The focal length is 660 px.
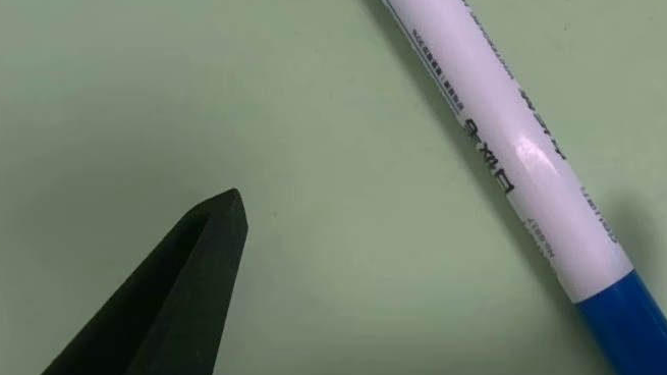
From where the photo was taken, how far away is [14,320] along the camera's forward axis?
0.167m

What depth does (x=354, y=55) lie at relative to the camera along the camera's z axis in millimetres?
165

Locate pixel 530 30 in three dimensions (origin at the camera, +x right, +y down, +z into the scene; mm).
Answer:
(49, -39, 159)

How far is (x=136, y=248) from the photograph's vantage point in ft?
0.542

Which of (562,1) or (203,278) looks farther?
(562,1)

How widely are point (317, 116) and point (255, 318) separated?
0.165 feet

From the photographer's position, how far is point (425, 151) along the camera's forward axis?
0.158 metres

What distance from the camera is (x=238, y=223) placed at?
124 mm

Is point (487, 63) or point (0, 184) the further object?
point (0, 184)

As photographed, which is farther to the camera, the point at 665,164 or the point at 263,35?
the point at 263,35

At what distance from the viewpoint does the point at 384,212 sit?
0.157m

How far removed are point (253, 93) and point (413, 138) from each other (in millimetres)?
41

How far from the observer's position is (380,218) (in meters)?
0.156

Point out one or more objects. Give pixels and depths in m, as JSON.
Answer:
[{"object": "white marker", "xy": [502, 135], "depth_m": 0.140}]

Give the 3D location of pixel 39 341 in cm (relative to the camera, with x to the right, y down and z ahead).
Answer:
(-6.8, 3.7, 16.5)

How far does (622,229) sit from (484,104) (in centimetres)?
4.5

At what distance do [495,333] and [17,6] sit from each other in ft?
0.474

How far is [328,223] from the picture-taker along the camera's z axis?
15.8cm
